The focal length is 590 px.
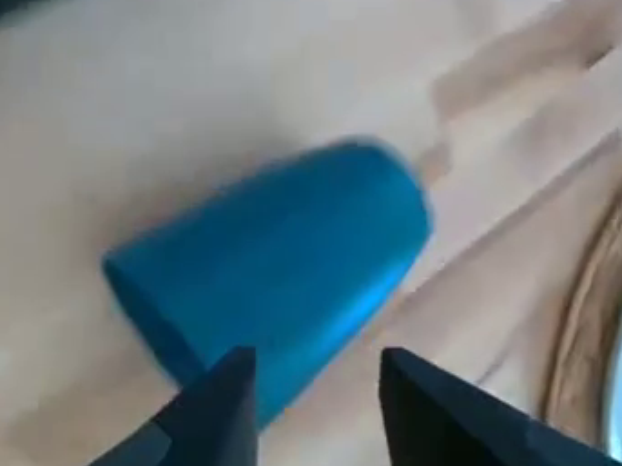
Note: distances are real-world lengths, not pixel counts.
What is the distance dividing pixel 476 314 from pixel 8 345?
0.230 meters

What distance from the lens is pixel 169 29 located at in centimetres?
20.4

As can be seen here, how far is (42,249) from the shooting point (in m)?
0.196

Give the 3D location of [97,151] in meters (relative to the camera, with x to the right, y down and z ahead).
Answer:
(-0.074, -0.028, 0.199)

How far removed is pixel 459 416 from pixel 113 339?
6.64 inches

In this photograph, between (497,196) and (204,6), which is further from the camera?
(497,196)

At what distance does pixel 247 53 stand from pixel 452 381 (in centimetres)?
16.5

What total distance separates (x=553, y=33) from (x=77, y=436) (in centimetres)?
28.7

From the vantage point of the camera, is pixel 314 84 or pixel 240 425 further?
pixel 314 84

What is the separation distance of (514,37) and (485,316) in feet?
0.465

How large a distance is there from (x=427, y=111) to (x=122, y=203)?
0.467 feet

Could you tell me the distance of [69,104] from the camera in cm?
19.2

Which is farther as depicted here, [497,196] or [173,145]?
[497,196]

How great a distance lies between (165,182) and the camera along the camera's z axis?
215mm

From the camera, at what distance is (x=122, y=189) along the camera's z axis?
0.678ft

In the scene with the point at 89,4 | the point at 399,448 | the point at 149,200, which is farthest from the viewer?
the point at 149,200

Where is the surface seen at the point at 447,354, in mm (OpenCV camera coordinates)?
(72, 65, 314)

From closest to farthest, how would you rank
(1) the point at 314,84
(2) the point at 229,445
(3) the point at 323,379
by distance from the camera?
(2) the point at 229,445, (1) the point at 314,84, (3) the point at 323,379

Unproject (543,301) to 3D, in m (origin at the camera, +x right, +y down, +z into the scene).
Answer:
(0.134, 0.041, 0.347)

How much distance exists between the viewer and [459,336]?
316mm

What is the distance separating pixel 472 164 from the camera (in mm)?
293

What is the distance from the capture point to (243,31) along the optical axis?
0.219 meters

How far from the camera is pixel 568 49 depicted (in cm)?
31.2
